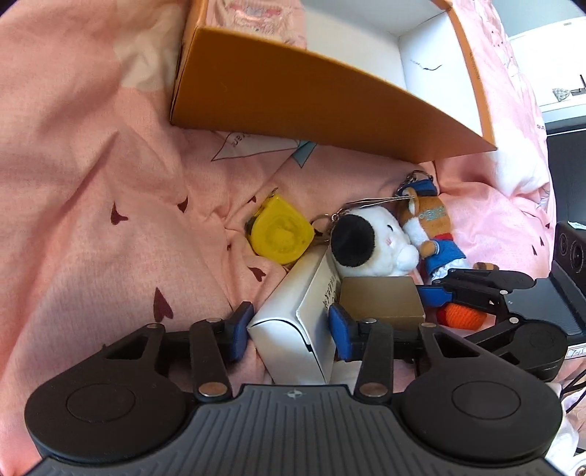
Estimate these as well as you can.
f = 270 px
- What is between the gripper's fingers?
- A small white or grey case
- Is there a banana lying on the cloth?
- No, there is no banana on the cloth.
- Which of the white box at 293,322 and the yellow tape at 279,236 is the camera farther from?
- The yellow tape.
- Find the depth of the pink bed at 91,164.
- Roughly 9.9 cm.
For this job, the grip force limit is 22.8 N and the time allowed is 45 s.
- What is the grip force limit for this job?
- 22.8 N
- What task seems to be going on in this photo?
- The gripper seems to be picking up or moving a small case on a patterned pink cloth.
